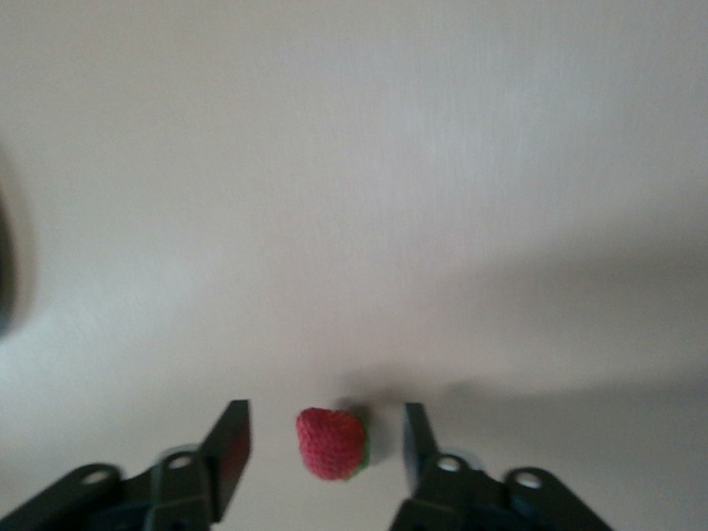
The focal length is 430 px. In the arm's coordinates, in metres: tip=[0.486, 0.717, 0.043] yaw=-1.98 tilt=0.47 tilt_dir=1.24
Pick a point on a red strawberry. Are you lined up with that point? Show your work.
Red strawberry: pixel (333, 436)
Where the gripper would land: (375, 380)
Gap right in the picture ≈ 0.000 m
Gap up in the picture ≈ -0.008 m
Picture right, in the arm's axes = (cos(yaw), sin(yaw)) = (cos(-1.98), sin(-1.98)) = (-0.398, -0.917)
Picture up, in the arm's axes = (-sin(yaw), cos(yaw)) = (0.917, -0.398)
Move = gap right * picture right + gap up * picture up = 0.000 * (-0.398, -0.917) + (-0.008) * (0.917, -0.398) = (-0.007, 0.003) m
Target = tip + move = (0.486, 0.717) + (-0.007, 0.003) = (0.479, 0.720) m
Length of the move = sqrt((-0.007)^2 + 0.003^2) = 0.008 m
Lined up (within 0.02 m)? 0.008 < 0.02, so yes
